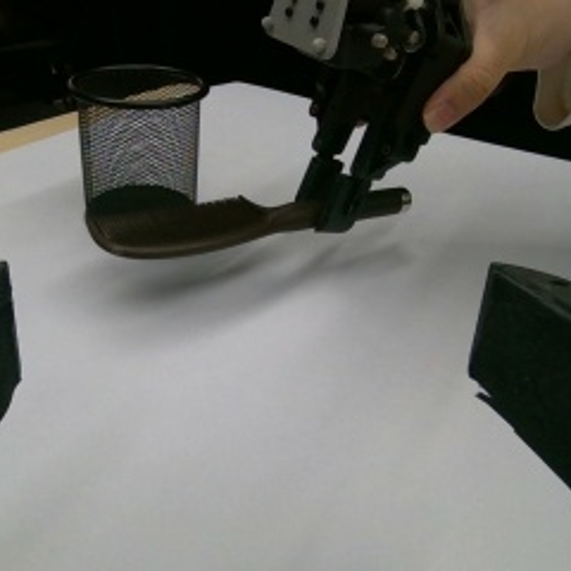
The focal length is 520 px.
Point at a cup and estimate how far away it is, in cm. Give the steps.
Pixel: (136, 177)
Edges: (81, 143), (199, 128)
Apparent span = √((199 − 81)² + (143 − 128)²) = 119 px
Physical span ≈ 7.6 cm
Depth = focal length × physical span / apparent span = 520 × 7.6 / 119 = 33.2 cm
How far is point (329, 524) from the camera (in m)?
0.202
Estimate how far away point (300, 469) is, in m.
0.222
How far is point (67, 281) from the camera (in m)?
0.321
